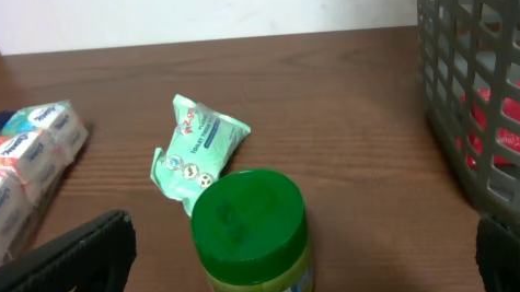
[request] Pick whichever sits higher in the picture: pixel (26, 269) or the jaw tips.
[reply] The jaw tips are higher in the picture.
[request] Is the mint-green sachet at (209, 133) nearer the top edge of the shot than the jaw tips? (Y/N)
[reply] Y.
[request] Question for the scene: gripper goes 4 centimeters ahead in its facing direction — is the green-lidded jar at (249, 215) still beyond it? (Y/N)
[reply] Y
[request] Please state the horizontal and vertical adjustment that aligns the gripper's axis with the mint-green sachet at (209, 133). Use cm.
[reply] It's 8.8 centimeters left and 10.0 centimeters down in the gripper's frame.
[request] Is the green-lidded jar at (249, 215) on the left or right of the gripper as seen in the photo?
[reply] Left, as far as I can tell.
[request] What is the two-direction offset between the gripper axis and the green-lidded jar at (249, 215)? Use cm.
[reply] The in-plane displacement from the gripper axis to the green-lidded jar at (249, 215) amounts to 3.0 centimeters left and 7.4 centimeters down.
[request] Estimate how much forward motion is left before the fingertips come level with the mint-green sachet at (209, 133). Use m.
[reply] Around 0.219 meters to go.
